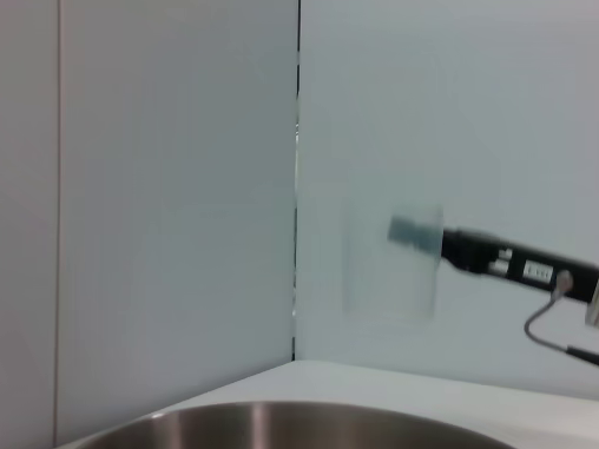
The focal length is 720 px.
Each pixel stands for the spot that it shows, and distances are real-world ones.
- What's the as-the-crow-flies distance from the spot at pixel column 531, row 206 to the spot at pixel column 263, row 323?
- 0.335 m
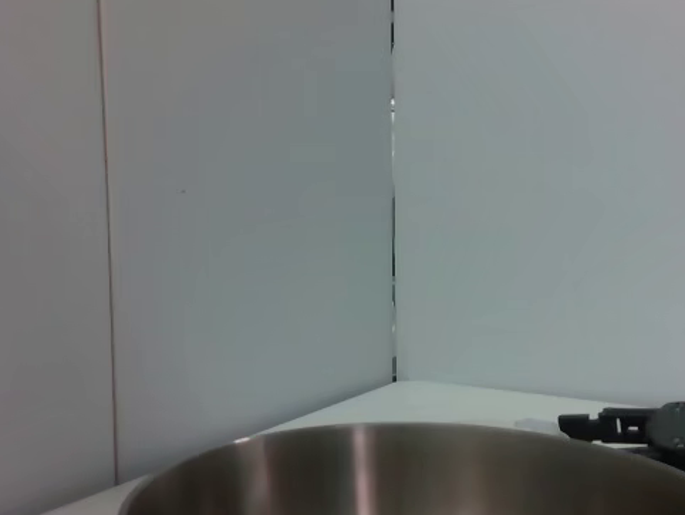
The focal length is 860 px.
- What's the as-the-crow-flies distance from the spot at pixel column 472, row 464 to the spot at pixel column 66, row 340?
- 0.306 m
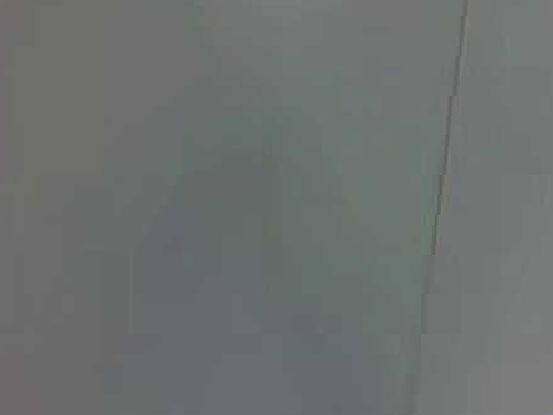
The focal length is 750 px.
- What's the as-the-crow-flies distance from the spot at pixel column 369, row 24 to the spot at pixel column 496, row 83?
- 0.140 m
